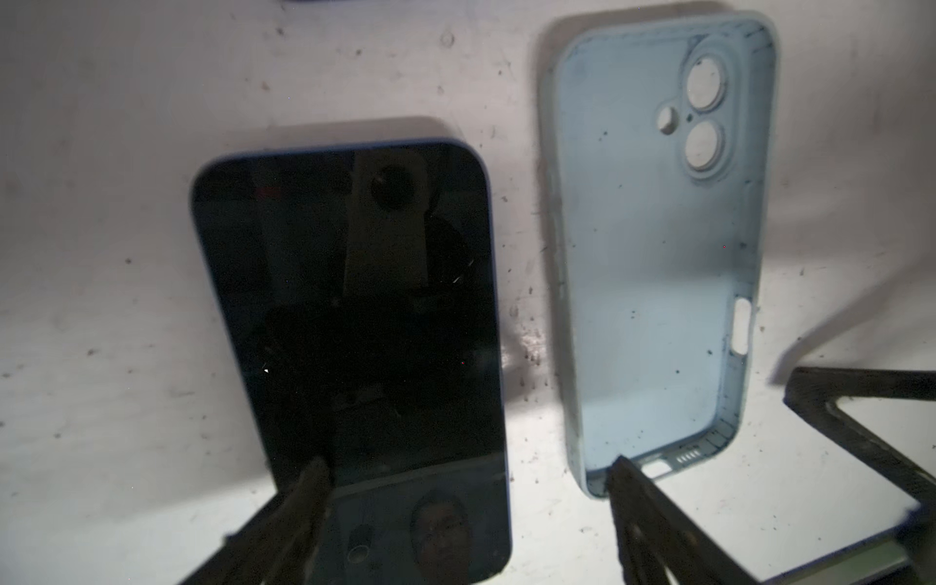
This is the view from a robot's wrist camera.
The empty case at column 653, row 263 would fall on which page of a book spread, right or left, if the image is printed as-is? Return JSON.
=> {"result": "right"}
Dragging the empty case at column 653, row 263 to the left in the image: toward the centre or away from the centre? Return JSON.
=> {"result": "toward the centre"}
